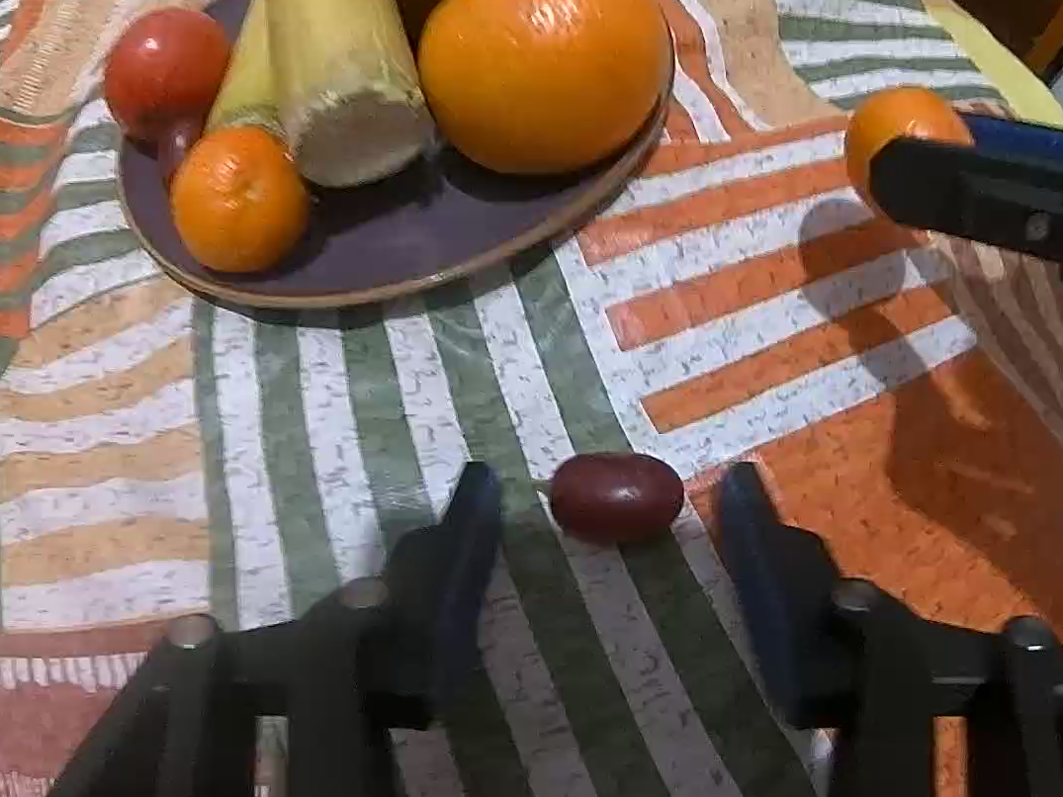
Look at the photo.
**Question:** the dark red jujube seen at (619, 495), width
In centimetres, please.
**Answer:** Around 1.9 cm across.

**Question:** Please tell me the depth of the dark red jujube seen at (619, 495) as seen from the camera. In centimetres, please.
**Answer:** It's roughly 11.9 cm from the lens.

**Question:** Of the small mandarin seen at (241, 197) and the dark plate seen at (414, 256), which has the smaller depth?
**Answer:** The small mandarin is closest.

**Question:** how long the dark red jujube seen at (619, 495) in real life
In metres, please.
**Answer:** Best guess, 0.028 m.

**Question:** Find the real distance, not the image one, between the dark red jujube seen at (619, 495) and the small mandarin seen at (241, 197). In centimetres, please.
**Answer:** roughly 10.9 cm

